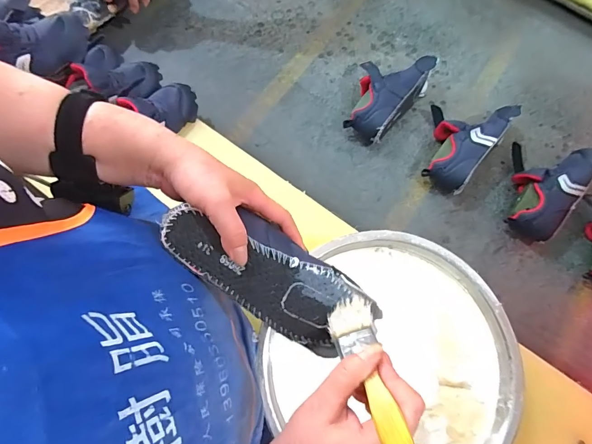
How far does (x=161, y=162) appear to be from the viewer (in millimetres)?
307

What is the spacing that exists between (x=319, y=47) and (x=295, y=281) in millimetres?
625

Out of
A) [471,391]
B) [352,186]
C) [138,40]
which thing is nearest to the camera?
[471,391]

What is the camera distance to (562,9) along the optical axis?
2.678ft

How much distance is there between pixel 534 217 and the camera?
0.64m

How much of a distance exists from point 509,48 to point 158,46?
755 millimetres

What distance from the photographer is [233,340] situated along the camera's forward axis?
1.139 ft

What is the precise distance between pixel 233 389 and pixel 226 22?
75.2 centimetres

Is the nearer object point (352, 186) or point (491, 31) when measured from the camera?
point (352, 186)

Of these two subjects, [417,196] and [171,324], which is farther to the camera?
[417,196]

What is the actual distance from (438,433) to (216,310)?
346 mm

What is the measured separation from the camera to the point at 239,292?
0.33m

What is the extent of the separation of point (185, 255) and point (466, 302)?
0.39 meters

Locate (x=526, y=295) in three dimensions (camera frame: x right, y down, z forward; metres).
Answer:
(0.411, 0.131, 0.645)

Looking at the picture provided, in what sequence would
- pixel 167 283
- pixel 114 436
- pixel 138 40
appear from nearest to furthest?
1. pixel 114 436
2. pixel 167 283
3. pixel 138 40

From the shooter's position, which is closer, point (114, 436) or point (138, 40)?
point (114, 436)

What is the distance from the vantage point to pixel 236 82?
0.74 metres

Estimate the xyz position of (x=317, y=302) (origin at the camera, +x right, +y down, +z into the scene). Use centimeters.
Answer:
(2.0, 7.4, 33.1)

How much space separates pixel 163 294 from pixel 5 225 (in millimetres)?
115

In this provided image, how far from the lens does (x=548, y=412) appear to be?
1.823 ft

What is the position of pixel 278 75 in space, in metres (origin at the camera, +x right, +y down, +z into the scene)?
(-0.037, -0.305, 0.751)

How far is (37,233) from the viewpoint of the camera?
0.651 feet

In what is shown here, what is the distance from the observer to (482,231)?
0.68 metres
